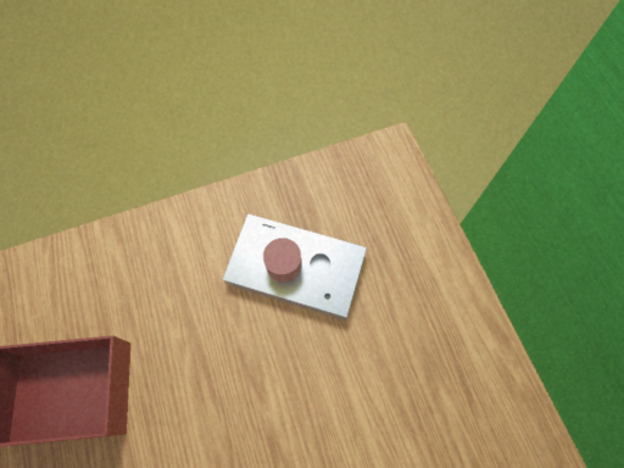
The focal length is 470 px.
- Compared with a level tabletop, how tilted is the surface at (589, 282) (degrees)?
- 90°
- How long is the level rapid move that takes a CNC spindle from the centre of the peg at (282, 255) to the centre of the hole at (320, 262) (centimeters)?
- 4.5 cm
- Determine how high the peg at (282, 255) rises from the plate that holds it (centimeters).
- 3.3 cm
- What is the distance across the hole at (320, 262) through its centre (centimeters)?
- 2.6 cm
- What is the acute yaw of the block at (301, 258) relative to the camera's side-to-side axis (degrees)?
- 17°
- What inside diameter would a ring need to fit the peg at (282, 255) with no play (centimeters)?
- 4.6 cm
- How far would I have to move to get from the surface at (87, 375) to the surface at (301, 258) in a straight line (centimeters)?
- 28.6 cm
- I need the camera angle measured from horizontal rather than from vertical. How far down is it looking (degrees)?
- 68°
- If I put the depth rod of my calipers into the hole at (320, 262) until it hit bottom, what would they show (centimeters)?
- 1.3 cm
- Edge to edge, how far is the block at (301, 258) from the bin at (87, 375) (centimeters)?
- 13.1 cm
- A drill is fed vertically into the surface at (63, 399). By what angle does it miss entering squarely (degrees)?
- 0°
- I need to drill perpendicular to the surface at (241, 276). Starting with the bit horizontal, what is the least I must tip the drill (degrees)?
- 90°
